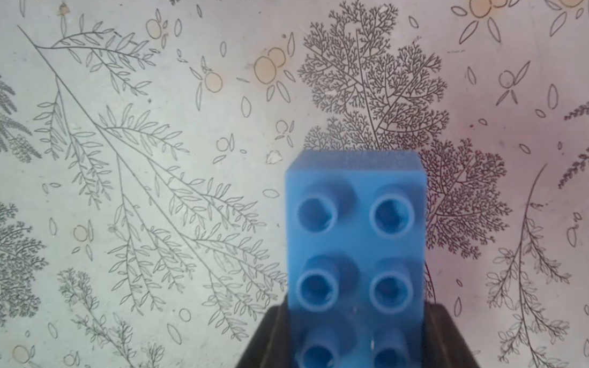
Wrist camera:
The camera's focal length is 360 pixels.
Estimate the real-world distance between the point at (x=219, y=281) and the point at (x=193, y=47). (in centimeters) 10.2 cm.
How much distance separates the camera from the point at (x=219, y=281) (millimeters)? 189 mm.
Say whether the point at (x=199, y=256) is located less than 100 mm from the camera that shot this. No.
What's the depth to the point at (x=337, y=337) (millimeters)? 91 mm.
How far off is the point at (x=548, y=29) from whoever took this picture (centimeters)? 12.7 cm.
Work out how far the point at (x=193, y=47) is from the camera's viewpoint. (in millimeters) 162 mm.
